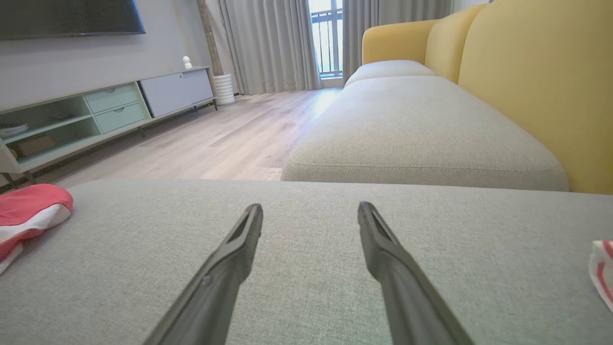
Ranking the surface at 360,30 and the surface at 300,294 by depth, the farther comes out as the surface at 360,30.
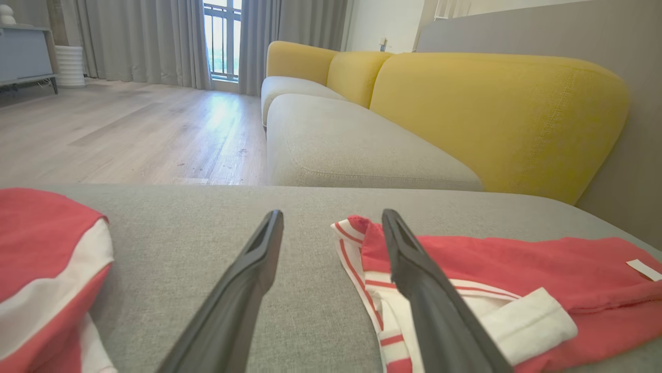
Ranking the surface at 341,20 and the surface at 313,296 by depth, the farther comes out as the surface at 341,20.
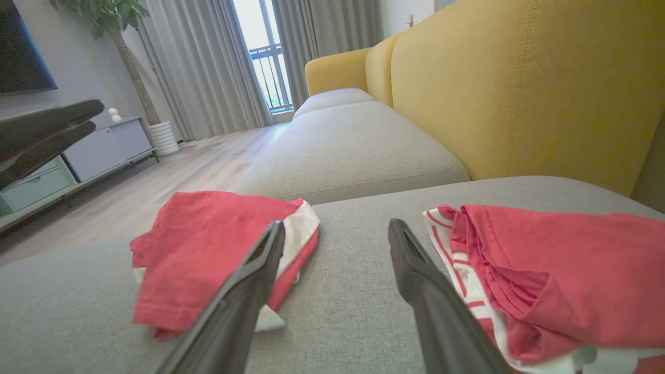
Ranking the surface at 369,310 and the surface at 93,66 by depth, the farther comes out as the surface at 93,66.
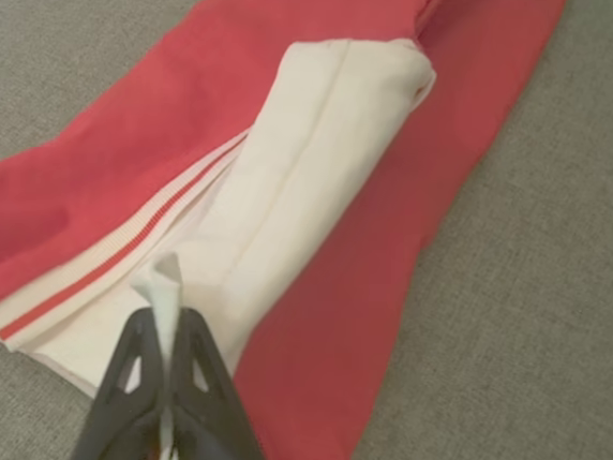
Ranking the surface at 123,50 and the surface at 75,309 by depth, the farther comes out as the surface at 123,50.
